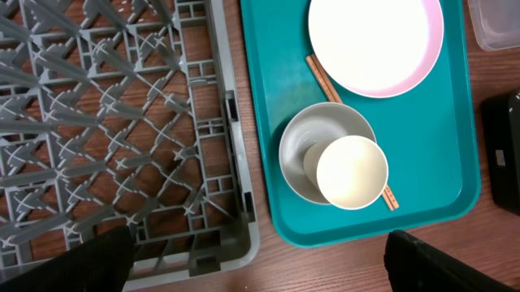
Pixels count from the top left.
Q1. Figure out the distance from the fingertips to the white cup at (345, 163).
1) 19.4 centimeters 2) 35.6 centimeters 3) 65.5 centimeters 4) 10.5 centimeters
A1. 1) 19.4 centimeters

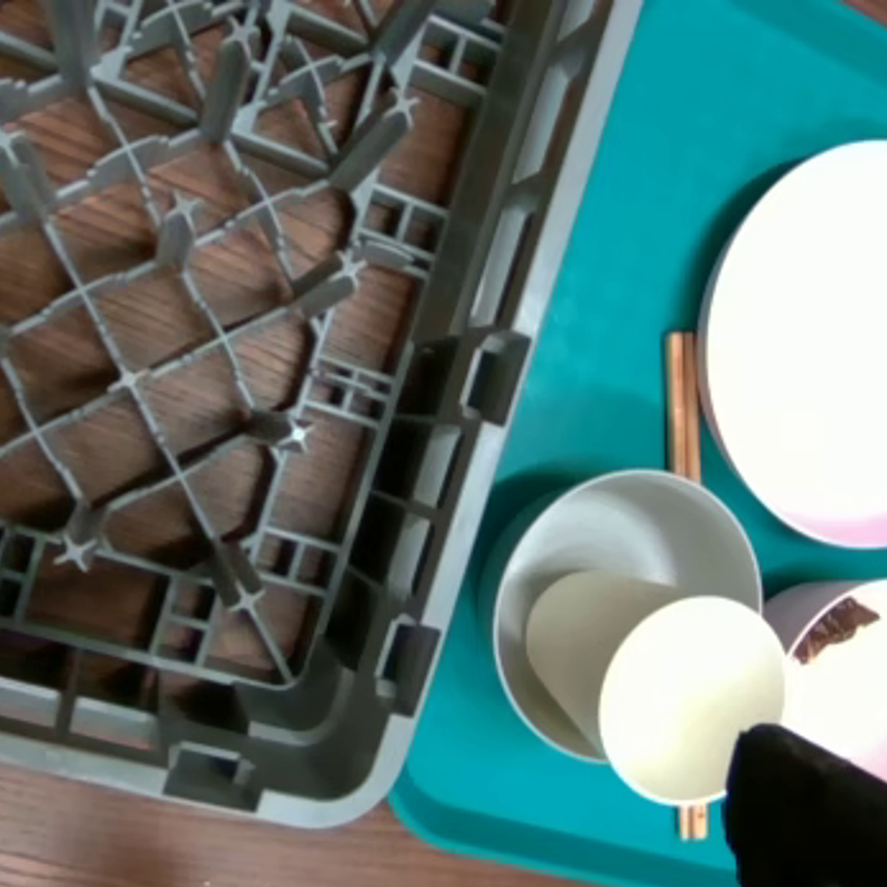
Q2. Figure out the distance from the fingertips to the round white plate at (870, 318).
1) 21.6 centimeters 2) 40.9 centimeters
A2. 2) 40.9 centimeters

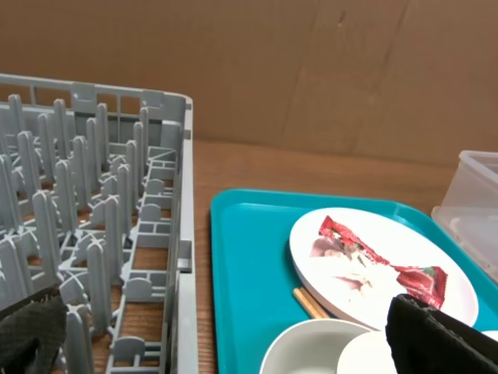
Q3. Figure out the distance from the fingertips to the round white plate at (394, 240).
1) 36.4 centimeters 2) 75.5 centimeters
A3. 1) 36.4 centimeters

